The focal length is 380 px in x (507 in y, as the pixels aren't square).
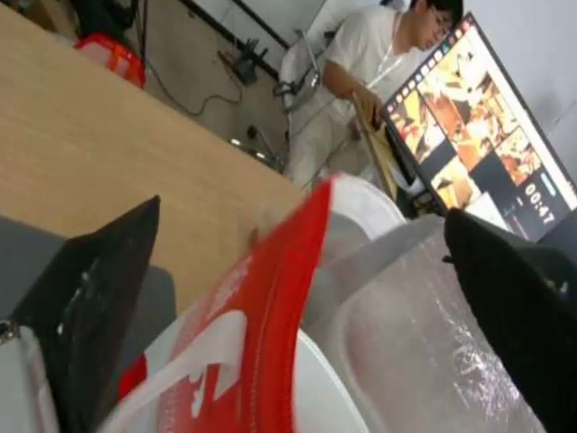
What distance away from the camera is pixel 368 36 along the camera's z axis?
1.87 meters

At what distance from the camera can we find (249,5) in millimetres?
2948

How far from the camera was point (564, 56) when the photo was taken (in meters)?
3.42

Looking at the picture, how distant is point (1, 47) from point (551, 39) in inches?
157.08

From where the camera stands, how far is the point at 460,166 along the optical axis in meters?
1.30

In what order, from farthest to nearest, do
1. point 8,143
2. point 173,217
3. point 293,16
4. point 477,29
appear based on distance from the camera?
point 293,16
point 477,29
point 173,217
point 8,143

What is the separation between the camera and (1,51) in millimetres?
457

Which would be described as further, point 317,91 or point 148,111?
point 317,91

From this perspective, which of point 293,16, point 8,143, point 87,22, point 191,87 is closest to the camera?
point 8,143

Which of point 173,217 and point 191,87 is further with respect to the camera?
point 191,87

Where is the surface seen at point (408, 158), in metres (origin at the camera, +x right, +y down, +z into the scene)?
(0.418, -0.152, 1.335)

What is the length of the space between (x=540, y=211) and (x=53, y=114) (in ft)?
4.53

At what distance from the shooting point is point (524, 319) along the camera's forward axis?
9.6 cm

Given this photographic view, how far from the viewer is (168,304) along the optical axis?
18.18 inches

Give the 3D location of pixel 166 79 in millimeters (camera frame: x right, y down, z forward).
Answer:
(-727, -614, 2222)

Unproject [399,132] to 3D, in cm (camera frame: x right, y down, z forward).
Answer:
(38.4, -22.0, 132.9)

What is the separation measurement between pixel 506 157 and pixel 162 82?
1.76 meters

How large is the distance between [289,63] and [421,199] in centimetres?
108.5

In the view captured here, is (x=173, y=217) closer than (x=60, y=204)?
No

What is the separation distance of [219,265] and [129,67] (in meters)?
1.19

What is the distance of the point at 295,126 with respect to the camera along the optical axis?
6.537 feet

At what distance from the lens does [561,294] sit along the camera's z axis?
87mm

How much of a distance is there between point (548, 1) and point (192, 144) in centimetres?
355.6
